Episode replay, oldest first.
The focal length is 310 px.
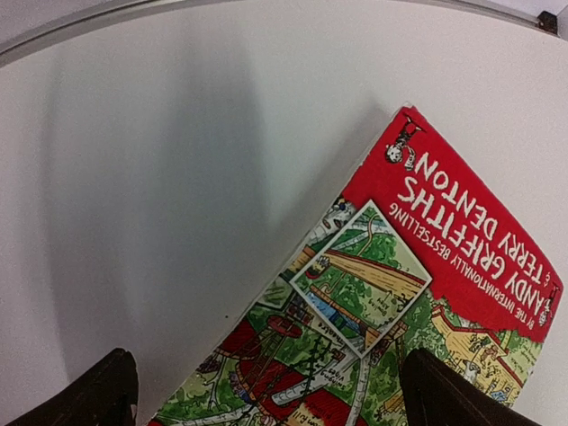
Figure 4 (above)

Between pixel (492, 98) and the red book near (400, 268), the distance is 5.1 inches.
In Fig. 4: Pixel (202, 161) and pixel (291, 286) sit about 2.4 inches from each other.
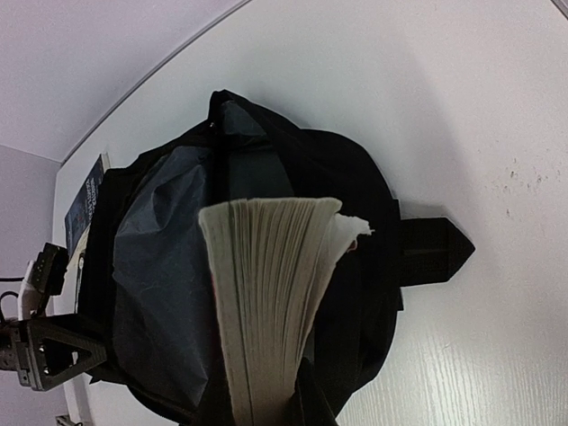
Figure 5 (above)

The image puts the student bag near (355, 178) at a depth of 10.4 inches.
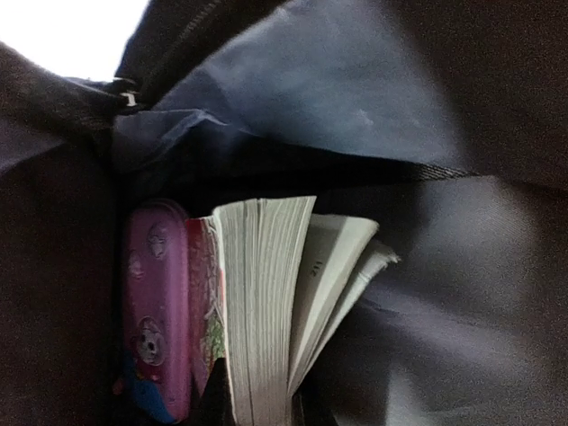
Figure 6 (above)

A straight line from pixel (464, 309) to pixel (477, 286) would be 0.4 inches long.
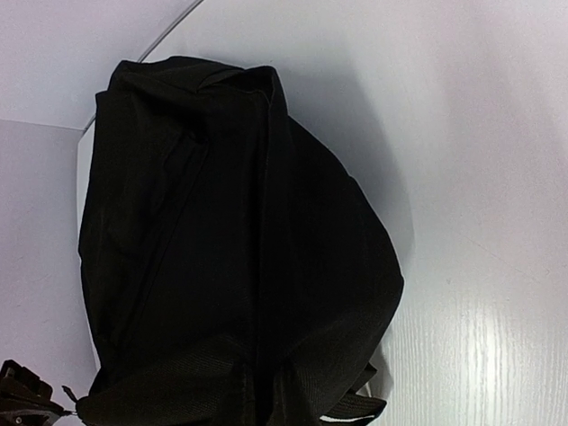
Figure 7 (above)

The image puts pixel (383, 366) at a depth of 8.4 inches.
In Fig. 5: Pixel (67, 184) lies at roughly 26.7 inches from the camera.
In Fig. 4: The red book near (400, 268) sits 3.9 inches from the camera.
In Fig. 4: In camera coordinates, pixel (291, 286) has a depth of 3.6 inches.
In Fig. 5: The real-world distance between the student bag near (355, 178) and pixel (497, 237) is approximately 5.3 inches.
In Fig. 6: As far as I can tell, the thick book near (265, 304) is 2.9 inches from the camera.
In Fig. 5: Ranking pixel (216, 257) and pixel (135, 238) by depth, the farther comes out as pixel (135, 238).
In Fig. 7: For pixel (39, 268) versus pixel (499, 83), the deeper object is pixel (39, 268).
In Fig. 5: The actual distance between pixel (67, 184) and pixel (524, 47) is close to 36.9 inches.
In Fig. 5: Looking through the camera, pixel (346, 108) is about 12.2 inches away.
